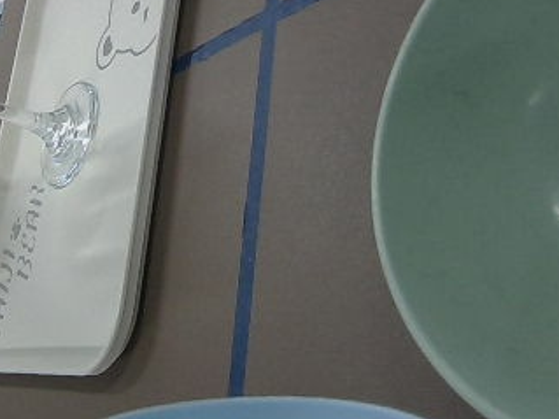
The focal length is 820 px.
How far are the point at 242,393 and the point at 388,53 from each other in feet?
0.468

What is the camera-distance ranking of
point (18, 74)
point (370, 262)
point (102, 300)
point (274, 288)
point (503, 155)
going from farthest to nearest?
1. point (18, 74)
2. point (102, 300)
3. point (274, 288)
4. point (370, 262)
5. point (503, 155)

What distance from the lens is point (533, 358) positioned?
0.196 meters

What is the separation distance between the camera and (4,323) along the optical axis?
0.525 meters

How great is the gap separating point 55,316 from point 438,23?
323 millimetres

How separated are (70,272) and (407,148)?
298 mm

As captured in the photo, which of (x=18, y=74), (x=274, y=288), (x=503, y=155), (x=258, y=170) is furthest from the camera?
(x=18, y=74)

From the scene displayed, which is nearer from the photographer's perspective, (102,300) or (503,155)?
(503,155)

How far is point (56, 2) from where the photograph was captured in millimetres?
596

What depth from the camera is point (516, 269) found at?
0.699 feet

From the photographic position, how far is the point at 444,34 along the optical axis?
216 mm

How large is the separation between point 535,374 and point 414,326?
2.8cm

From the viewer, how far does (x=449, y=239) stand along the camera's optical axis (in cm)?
21.2

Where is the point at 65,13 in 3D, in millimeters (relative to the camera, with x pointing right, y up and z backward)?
(-156, 144, -577)

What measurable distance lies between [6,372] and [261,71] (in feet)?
0.889

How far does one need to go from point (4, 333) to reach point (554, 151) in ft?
1.312

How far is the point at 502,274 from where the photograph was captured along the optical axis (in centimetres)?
21.1

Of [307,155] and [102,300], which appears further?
[102,300]

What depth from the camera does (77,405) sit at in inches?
16.73

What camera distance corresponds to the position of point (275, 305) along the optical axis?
323 millimetres

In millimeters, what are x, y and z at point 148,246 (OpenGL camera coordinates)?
(-66, -19, -408)

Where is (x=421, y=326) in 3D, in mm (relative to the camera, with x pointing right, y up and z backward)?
(32, -27, -193)

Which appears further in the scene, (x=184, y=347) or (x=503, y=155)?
(x=184, y=347)
